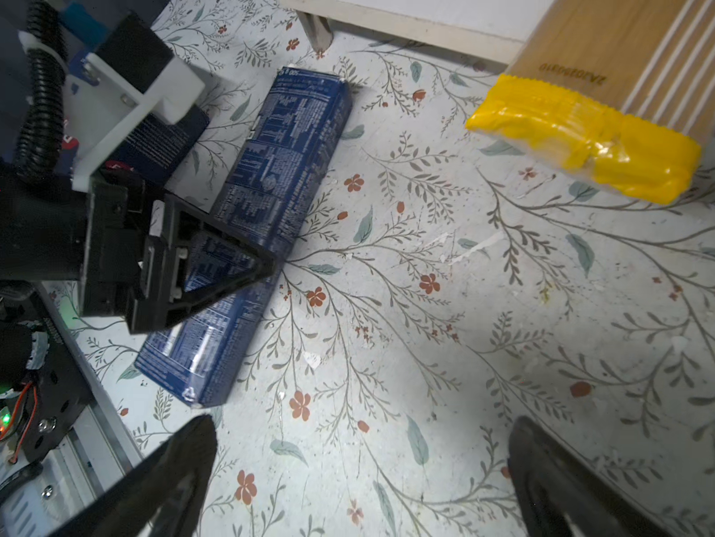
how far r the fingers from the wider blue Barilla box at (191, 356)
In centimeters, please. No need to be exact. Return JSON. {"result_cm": 18}
